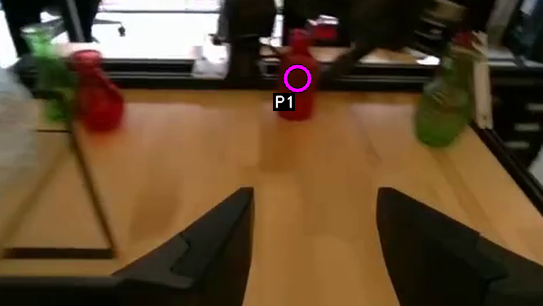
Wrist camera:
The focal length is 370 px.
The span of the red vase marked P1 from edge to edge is 0.06 m.
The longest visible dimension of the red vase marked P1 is 0.13 m.
